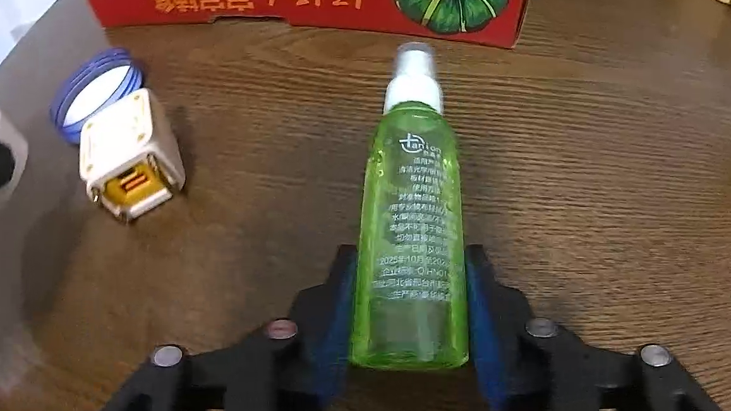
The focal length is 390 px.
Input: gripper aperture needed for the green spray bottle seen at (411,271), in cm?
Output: 3.0 centimetres
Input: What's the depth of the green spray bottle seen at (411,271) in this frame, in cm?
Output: 9.7 centimetres
